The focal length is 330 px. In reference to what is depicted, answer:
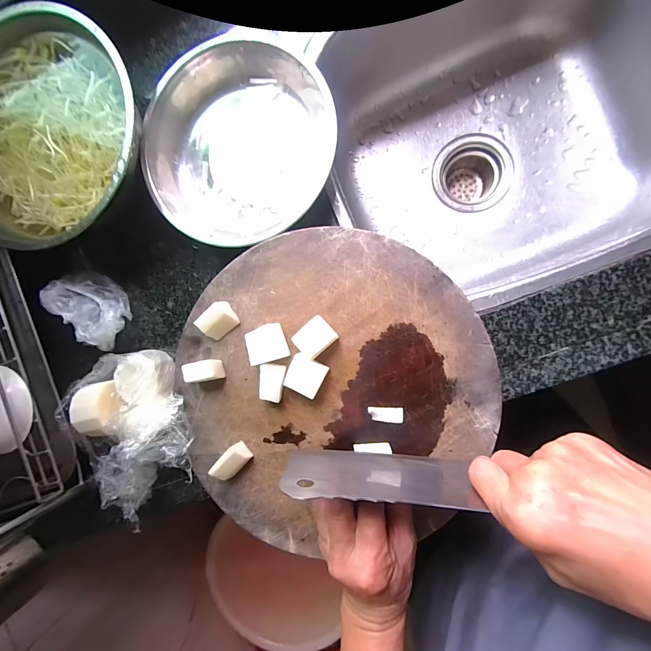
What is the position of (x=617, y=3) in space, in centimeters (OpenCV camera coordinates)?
(32.2, -35.5, 35.9)

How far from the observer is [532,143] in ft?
1.499

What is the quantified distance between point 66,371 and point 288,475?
1.058 feet

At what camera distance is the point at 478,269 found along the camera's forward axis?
483mm

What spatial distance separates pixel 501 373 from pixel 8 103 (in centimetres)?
59.0

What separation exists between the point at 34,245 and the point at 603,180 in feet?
2.219

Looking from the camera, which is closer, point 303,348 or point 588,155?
point 303,348

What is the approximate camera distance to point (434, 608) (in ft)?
1.175

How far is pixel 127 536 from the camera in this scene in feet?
2.181

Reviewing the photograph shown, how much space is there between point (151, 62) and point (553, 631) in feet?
2.088

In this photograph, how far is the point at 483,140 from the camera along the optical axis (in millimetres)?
468

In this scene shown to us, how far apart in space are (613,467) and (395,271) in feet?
0.647

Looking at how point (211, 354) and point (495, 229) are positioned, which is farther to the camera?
point (495, 229)

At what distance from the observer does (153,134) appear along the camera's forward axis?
1.129 ft

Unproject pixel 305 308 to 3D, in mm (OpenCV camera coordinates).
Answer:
(-19, -17, 313)

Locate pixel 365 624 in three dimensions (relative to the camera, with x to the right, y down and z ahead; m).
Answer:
(0.032, 0.244, 0.266)

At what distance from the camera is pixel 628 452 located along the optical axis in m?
1.065

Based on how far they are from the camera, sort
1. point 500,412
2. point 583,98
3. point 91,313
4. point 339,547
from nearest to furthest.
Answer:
point 339,547 < point 500,412 < point 91,313 < point 583,98

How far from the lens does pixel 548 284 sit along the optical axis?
1.033 ft

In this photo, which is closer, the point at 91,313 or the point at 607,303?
the point at 607,303

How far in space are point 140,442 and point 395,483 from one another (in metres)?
0.243

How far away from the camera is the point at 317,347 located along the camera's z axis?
29.6 centimetres

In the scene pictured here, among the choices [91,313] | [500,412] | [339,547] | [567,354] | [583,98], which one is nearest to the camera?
[339,547]
